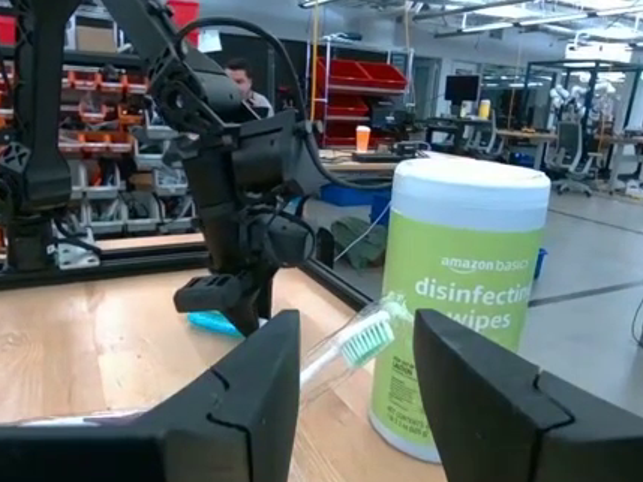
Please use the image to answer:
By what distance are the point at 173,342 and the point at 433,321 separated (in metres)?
0.457

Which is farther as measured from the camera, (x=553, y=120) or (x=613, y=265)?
(x=553, y=120)

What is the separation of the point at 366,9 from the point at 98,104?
4.238m

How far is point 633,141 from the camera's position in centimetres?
548.5

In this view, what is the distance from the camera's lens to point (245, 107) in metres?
0.473

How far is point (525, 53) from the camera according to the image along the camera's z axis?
5.767 metres

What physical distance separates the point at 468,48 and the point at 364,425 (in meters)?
6.029

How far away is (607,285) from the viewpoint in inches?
127.03

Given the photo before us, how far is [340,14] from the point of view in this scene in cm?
540.5

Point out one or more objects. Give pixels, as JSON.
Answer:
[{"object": "toothbrush", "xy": [343, 352]}]

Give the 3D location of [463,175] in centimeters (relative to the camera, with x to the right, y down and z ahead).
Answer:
(9.0, -4.1, 31.0)

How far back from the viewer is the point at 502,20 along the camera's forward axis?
219.60 inches

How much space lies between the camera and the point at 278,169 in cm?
42.0

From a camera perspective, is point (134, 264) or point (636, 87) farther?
point (636, 87)

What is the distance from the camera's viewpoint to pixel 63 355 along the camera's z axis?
1.533 feet

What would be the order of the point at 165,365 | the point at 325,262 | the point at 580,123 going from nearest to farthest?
the point at 165,365, the point at 325,262, the point at 580,123

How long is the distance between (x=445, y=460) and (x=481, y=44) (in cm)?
632.2

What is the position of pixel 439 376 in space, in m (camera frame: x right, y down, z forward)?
(0.022, 0.025, 0.089)
